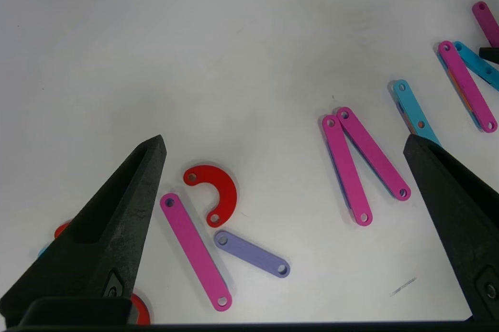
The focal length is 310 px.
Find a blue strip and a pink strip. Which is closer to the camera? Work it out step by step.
Blue strip: pixel (480, 67), depth ≈ 39.4 cm
Pink strip: pixel (184, 230), depth ≈ 31.1 cm
Depths: 31.1 < 39.4
Closer: pink strip
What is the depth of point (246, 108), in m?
0.349
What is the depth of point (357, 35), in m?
0.381
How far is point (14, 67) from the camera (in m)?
0.321
